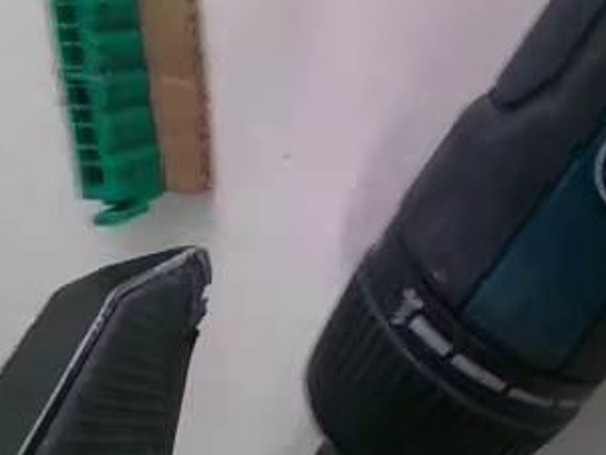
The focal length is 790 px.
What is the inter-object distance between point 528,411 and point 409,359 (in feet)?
0.058

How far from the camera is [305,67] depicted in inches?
5.59

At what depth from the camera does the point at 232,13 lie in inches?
5.77

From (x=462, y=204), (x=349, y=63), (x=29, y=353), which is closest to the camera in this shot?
(x=29, y=353)

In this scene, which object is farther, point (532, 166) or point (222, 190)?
point (222, 190)

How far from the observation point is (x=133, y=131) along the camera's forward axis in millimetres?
157

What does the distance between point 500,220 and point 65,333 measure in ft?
0.167

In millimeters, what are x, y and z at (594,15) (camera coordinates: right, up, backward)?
(34, 25, -87)

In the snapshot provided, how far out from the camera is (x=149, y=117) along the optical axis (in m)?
0.159

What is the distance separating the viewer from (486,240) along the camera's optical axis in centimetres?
9.7

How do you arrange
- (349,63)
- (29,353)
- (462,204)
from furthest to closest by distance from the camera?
(349,63)
(462,204)
(29,353)

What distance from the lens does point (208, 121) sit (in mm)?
155

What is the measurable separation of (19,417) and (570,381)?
0.067m

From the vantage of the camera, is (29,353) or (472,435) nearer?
(29,353)

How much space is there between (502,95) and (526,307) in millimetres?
27

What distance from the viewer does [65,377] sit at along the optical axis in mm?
71

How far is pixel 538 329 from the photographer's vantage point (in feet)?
0.318

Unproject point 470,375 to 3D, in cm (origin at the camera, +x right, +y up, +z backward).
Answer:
(2.2, -1.9, -10.1)

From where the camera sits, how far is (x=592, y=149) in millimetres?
87

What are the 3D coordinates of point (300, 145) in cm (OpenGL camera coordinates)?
(0.0, 1.5, -14.7)

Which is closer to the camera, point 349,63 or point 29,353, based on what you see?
point 29,353

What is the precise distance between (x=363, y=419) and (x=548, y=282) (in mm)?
34
